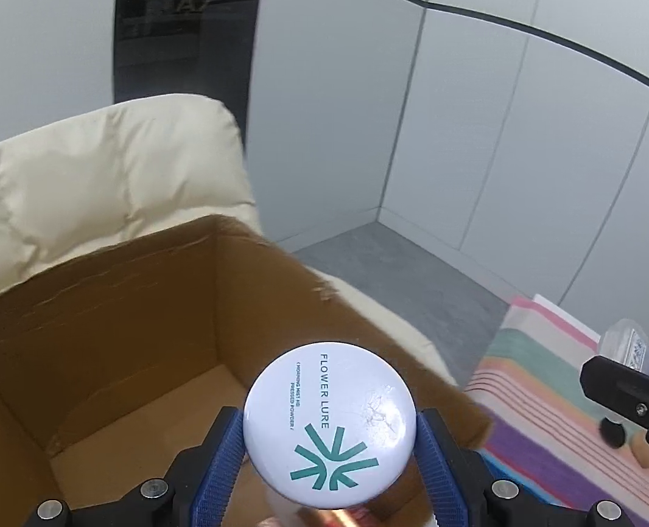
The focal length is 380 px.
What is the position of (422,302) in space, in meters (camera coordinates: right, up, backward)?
(0.353, -0.135, -1.316)

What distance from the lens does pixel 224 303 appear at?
39.5 centimetres

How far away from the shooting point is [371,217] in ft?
5.683

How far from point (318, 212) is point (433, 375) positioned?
1.243 meters

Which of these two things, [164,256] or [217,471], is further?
[164,256]

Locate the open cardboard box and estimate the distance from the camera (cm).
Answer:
[98, 336], 31.0 cm

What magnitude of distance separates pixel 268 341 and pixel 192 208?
24.2 centimetres

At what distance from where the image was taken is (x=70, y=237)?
398 mm

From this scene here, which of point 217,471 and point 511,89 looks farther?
point 511,89

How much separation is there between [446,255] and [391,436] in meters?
1.533

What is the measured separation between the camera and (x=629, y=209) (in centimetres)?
92.5

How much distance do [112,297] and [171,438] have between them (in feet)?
0.579

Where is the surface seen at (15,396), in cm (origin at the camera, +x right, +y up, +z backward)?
(-29.5, -11.1, -24.7)

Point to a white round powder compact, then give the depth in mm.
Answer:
(330, 425), 108 mm

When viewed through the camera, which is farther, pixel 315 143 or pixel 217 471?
pixel 315 143

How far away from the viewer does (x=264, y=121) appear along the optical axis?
1.045 m

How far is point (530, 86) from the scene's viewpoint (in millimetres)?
1055

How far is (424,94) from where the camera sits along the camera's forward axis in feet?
4.508

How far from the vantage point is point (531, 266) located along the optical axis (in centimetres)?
127.2
